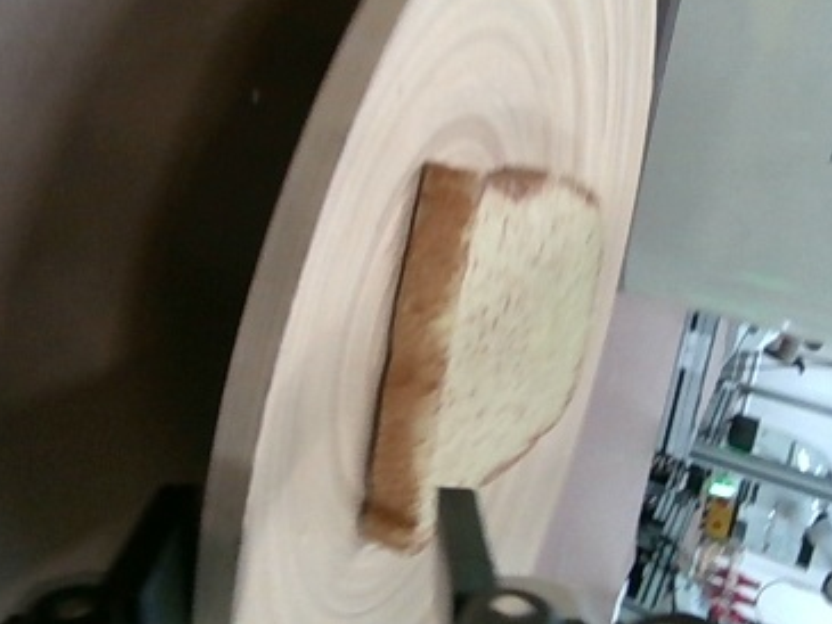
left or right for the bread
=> Right.
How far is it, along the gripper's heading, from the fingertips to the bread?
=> Roughly 0.085 meters.
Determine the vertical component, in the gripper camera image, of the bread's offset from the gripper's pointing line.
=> 0.051 meters up.
